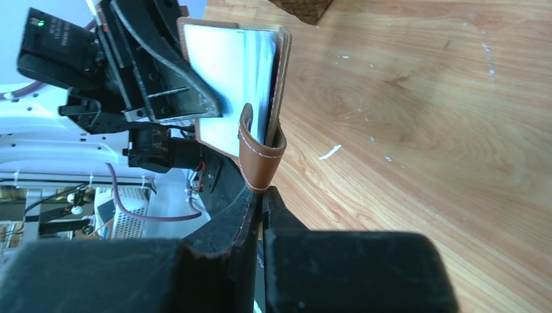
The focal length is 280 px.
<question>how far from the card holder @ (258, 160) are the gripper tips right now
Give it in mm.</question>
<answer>About 37 mm.</answer>
